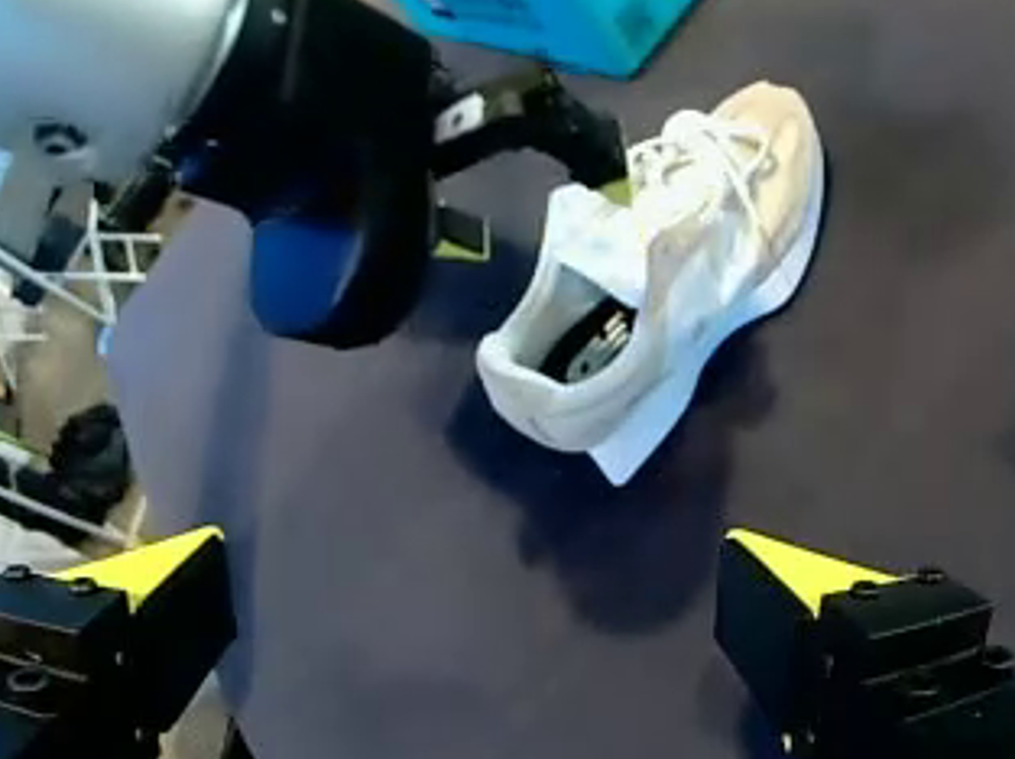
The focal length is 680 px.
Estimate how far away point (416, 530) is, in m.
0.472
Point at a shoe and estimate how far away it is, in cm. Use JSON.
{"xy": [643, 283], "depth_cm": 34.2}
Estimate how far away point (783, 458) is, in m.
0.354
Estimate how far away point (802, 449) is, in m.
0.350
